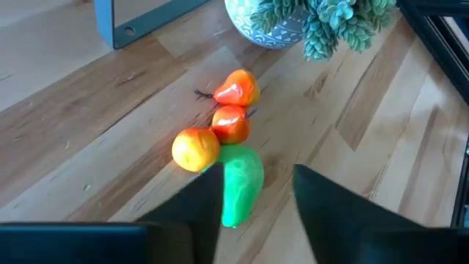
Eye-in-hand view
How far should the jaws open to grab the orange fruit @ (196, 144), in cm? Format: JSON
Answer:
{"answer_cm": 3.2}
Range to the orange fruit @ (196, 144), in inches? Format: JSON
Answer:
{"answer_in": 6.2}
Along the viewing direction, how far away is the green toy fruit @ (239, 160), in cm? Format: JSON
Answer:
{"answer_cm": 17.3}
